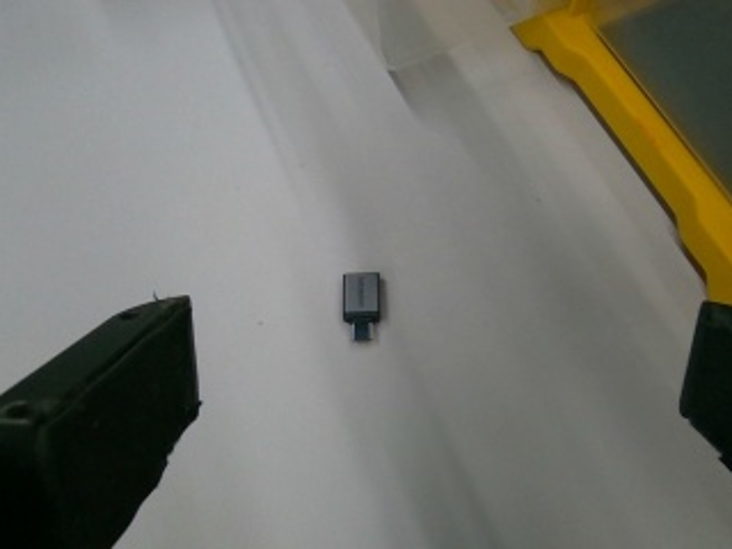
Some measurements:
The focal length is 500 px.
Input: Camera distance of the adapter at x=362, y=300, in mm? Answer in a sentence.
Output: Measured from the camera, the adapter at x=362, y=300 is 190 mm away.
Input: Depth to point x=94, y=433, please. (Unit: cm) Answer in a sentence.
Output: The depth of point x=94, y=433 is 6.4 cm.
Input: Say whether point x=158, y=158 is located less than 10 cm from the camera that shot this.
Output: No.
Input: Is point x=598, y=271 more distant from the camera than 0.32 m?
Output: No.
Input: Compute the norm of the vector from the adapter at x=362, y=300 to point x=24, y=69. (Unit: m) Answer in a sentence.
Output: The real-world distance between the adapter at x=362, y=300 and point x=24, y=69 is approximately 0.213 m.
